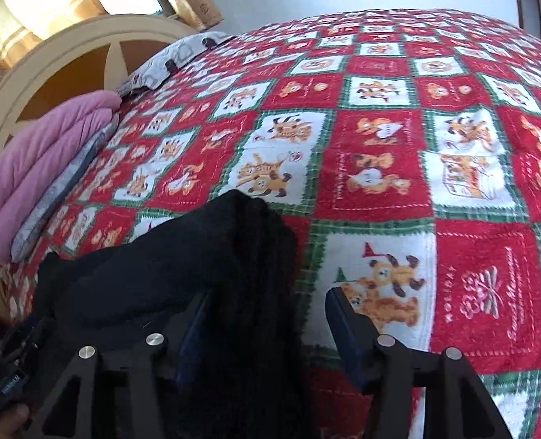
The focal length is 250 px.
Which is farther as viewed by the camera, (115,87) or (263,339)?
(115,87)

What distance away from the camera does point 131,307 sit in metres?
0.12

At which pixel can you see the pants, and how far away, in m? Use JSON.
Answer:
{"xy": [202, 273], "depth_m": 0.112}

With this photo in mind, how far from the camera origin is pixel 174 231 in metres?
0.13

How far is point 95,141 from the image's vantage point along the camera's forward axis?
1.706ft

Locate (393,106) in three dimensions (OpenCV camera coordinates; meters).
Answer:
(0.129, -0.119, 0.214)

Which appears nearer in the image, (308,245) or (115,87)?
(308,245)

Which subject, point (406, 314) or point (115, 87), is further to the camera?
point (115, 87)

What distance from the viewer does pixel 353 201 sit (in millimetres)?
163

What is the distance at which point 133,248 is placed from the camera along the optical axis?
0.456 ft

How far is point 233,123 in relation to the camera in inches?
11.32

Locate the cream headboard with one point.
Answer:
(47,74)

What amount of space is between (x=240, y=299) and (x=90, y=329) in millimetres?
116

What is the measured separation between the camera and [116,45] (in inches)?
30.50

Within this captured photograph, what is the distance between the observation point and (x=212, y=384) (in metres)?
0.09

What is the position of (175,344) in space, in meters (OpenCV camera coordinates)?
(-0.032, 0.041, 0.069)

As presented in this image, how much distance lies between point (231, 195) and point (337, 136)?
0.422 feet

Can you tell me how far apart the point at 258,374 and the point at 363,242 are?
96mm

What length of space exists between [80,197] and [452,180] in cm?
56.2
